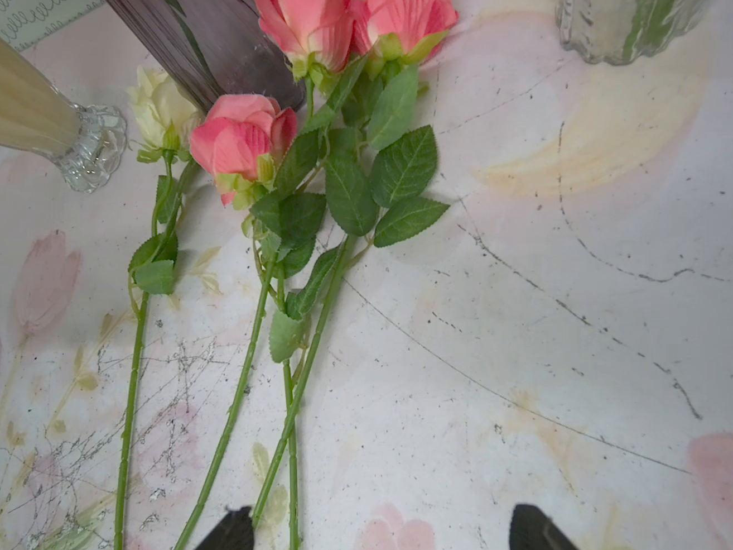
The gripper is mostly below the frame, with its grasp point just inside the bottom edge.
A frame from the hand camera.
How far in front of the end effector tip, along its axis, is the big pink rose at pixel (240, 143)? Measure in inches. Return JSON.

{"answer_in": 8}

How far in front of the end effector tip, along its axis, is the orange rose stem at pixel (266, 281)? Measure in inches. Return JSON.

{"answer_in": 7}

How should I move — left/right, up/down — so the gripper aims at the big pink rose at pixel (240, 143)? Measure in inches. Return JSON. Positive means left and up.

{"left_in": 4, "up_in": 3}

How far must the arm move sideways so the gripper is aligned with the orange rose stem at pixel (266, 281)? Measure in inches. Return JSON. Count left as positive.

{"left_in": 3}

